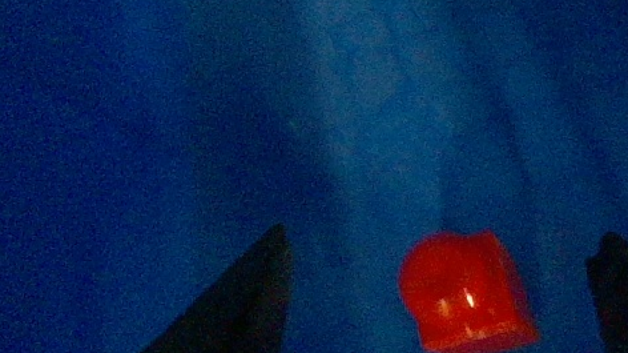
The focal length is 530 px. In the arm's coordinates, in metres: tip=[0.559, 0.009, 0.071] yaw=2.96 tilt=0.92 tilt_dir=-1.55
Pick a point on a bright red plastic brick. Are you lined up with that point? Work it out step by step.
Bright red plastic brick: pixel (465, 293)
Going straight down, the gripper lands at: (477, 275)
Gap right in the image ~ -0.003 m
Gap up in the image ~ -0.005 m
Image right, in the arm's axes = (cos(yaw), sin(yaw)) = (cos(2.96), sin(2.96)) = (-0.984, 0.181)
Image up, in the arm's axes = (-sin(yaw), cos(yaw)) = (-0.181, -0.984)
Move = gap right * image right + gap up * image up = -0.003 * (-0.984, 0.181) + (-0.005) * (-0.181, -0.984) = (0.004, 0.004) m
New position = tip + move = (0.559, 0.009) + (0.004, 0.004) = (0.563, 0.013) m
Length of the move = sqrt(0.004**2 + 0.004**2) = 0.006 m
Lined up (within 0.02 m)? 0.006 < 0.02, so yes
